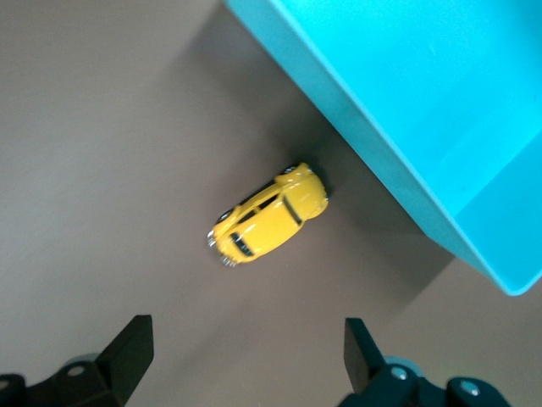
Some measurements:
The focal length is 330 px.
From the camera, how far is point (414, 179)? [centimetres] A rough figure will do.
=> 22 cm
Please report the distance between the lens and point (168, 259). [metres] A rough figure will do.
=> 0.30 m
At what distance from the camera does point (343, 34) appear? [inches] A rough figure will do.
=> 11 in
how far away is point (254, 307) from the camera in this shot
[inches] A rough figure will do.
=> 13 in
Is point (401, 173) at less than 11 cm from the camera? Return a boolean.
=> false
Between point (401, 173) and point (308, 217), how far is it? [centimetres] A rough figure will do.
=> 9 cm
